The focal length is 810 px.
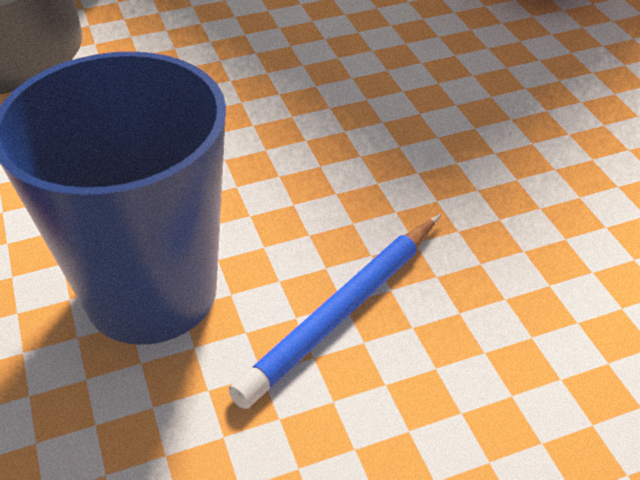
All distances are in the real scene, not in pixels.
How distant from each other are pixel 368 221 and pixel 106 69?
0.428 ft

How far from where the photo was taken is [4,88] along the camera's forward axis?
423 mm

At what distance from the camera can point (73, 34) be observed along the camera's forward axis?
0.445 meters

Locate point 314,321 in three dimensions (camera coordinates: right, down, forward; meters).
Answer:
(-0.002, 0.031, 0.306)

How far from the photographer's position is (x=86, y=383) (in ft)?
0.981

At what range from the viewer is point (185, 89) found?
11.43 inches

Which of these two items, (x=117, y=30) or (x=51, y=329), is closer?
(x=51, y=329)

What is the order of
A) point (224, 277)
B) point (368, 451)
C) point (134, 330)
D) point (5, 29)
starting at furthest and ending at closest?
point (5, 29) → point (224, 277) → point (134, 330) → point (368, 451)

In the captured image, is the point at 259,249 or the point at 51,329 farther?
the point at 259,249

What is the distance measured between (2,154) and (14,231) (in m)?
0.111

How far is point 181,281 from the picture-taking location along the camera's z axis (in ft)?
0.946

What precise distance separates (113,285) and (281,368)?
67mm

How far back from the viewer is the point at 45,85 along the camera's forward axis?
28.3 cm

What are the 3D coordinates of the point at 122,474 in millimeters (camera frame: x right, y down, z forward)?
(-67, 79, 273)

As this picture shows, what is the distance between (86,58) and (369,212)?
0.456 feet

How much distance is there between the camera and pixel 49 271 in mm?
338

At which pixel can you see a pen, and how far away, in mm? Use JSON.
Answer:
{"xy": [326, 317], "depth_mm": 308}

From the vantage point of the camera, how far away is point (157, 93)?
29.8 cm
